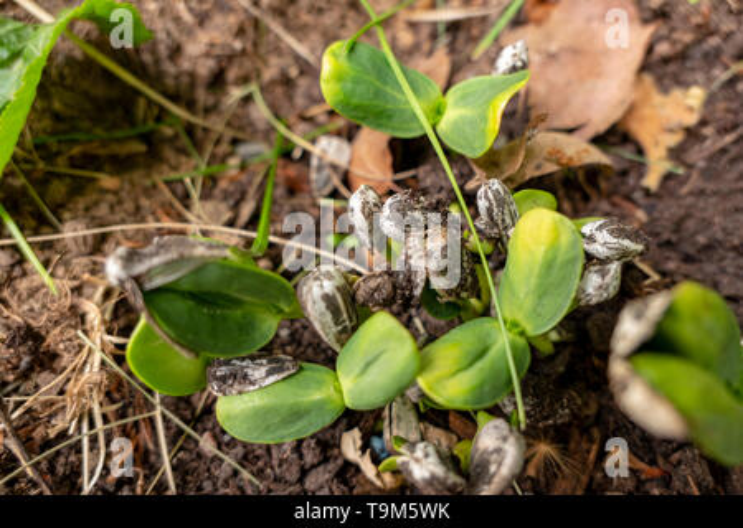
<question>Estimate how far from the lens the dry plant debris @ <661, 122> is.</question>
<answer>14 cm</answer>
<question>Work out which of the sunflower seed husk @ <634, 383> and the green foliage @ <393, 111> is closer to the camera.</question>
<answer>the sunflower seed husk</answer>
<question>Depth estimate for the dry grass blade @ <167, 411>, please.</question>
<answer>12 cm</answer>
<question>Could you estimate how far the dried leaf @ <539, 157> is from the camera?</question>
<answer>13 cm</answer>
